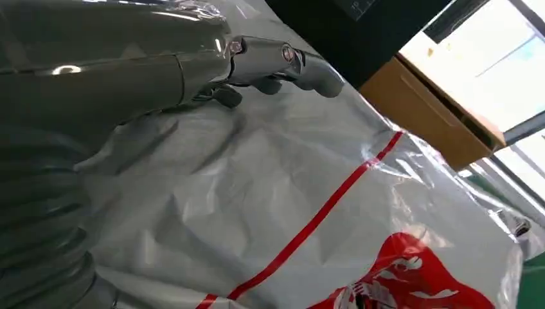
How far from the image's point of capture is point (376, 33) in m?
0.265

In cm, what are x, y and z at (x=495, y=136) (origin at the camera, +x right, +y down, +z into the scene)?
(25.6, -2.3, 32.0)

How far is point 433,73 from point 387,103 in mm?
66

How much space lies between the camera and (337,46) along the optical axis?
28.4 centimetres

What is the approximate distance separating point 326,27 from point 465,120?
202mm

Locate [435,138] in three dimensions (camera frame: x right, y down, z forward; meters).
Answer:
(0.197, -0.022, 0.341)

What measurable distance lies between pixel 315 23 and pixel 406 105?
0.492 ft

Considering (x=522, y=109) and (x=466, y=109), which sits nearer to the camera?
(x=466, y=109)

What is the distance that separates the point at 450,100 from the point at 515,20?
223.2cm

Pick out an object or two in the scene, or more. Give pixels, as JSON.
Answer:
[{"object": "parcel", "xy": [309, 212]}]

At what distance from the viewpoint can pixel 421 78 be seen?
0.316m

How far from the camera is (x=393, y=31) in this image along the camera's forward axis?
25.9 centimetres

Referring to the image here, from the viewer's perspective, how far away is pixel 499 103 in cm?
215.0

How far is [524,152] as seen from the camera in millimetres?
2271

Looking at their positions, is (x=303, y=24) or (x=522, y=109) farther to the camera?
(x=522, y=109)

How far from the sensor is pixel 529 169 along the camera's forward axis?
7.579 ft

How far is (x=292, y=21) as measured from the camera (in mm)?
285
